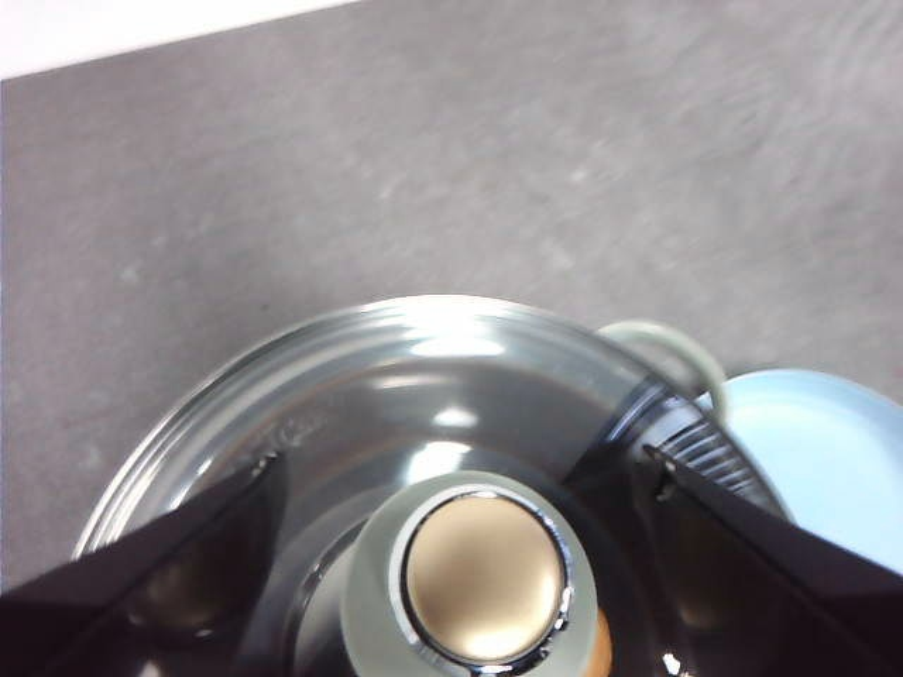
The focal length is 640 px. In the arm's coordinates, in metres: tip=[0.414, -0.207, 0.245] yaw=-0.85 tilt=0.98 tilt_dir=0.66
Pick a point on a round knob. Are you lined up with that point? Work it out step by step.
Round knob: pixel (484, 574)
Spot straight below the gripper: (449, 531)
Offset right in the picture ≈ 0.009 m
Offset up in the picture ≈ -0.011 m
Picture right, in the arm's axes = (cos(yaw), sin(yaw)) = (cos(-0.85), sin(-0.85)) = (0.660, -0.751)
Picture up, in the arm's axes = (-sin(yaw), cos(yaw)) = (0.751, 0.660)
Move = offset right × picture right + offset up × picture up = 0.009 × (0.660, -0.751) + (-0.011) × (0.751, 0.660) = (-0.002, -0.014) m
New position = tip + move = (0.414, -0.207) + (-0.002, -0.014) = (0.412, -0.221) m
Length of the move = √((-0.002)² + (-0.014)²) = 0.014 m
Lined up (within 0.02 m)? 0.014 < 0.02, so yes
